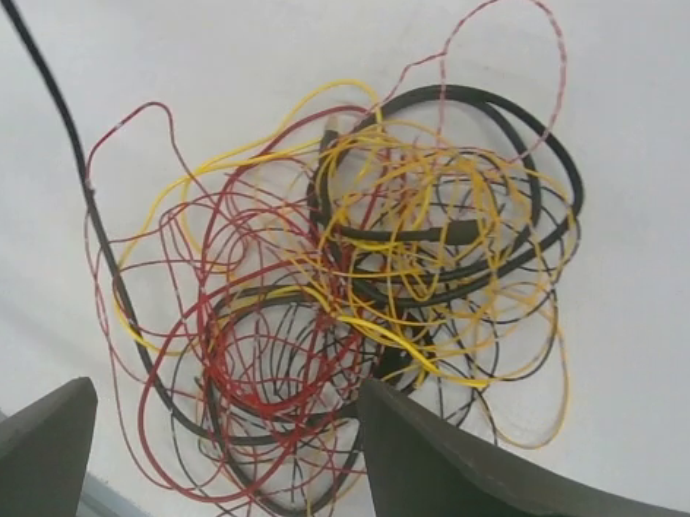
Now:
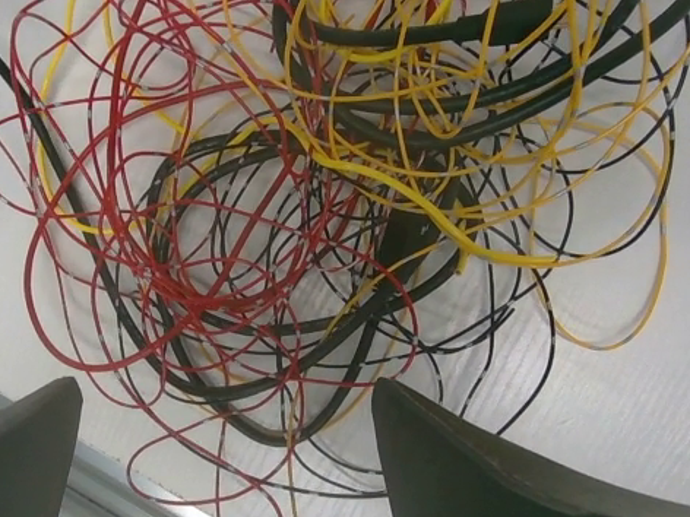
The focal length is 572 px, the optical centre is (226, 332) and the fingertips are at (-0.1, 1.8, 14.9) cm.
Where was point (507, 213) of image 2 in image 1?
[457, 351]
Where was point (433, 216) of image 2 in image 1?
[408, 349]
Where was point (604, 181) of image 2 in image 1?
[520, 331]
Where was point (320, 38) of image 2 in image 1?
[342, 234]
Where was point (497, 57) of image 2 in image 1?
[452, 252]
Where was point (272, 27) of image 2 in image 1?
[309, 225]
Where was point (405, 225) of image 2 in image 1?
[389, 355]
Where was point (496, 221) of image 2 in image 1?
[448, 355]
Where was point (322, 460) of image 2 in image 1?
out of view
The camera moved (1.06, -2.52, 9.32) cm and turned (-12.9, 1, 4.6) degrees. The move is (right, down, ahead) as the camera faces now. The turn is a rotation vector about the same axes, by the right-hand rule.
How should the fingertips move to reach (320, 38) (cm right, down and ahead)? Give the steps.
Match in image 1: (342, 234)
Lens distortion: too large to triangulate
Depth: about 21.5 cm
Right of the camera = (x - centre x) * depth / focal length = (320 - 226) * 21.5 / 572 = 3.5 cm
Down from the camera = (y - centre y) * depth / focal length = (38 - 332) * 21.5 / 572 = -11.1 cm
Offset = (right, down, depth) - fingertips = (3.5, -11.1, 21.5) - (-0.1, 1.8, 14.9) = (3.6, -12.9, 6.6) cm
Between the fingers? no
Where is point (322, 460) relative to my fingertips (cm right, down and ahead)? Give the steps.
Match in image 1: out of view, so can't triangulate
Depth: about 26.5 cm
Right of the camera = (x - centre x) * depth / focal length = (322 - 226) * 26.5 / 572 = 4.4 cm
Down from the camera = (y - centre y) * depth / focal length = (460 - 332) * 26.5 / 572 = 5.9 cm
Offset = (right, down, depth) - fingertips = (4.4, 5.9, 26.5) - (-0.1, 1.8, 14.9) = (4.5, 4.1, 11.6) cm
Between the fingers? no
